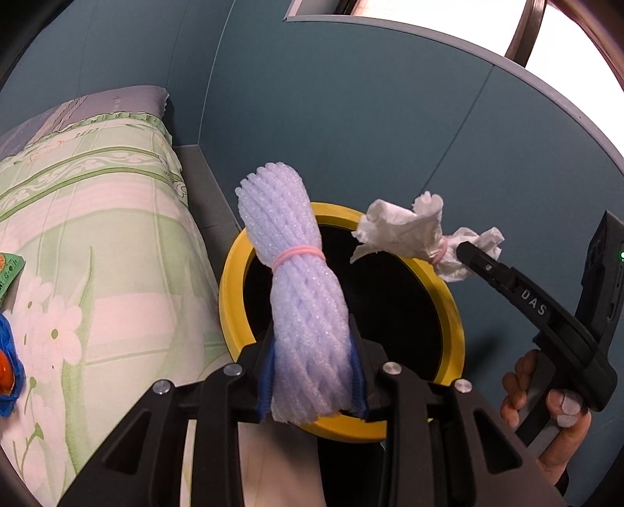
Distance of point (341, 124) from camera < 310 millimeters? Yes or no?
no
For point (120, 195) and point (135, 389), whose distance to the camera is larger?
point (120, 195)
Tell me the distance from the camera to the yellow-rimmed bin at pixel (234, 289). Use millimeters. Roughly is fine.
approximately 179 millimeters
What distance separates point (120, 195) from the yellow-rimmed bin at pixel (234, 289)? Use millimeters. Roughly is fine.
approximately 208 millimeters
